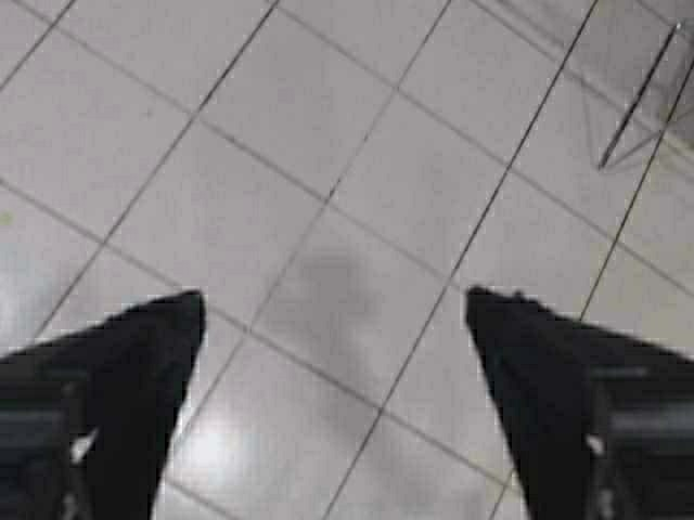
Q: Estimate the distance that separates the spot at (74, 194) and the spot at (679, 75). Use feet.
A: 4 feet
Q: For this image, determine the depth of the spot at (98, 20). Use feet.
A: 4 feet
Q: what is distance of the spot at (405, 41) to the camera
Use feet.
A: 5 feet
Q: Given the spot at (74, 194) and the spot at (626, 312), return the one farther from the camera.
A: The spot at (626, 312)
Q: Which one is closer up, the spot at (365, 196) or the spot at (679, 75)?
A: The spot at (365, 196)
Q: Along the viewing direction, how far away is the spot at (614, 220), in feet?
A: 5 feet
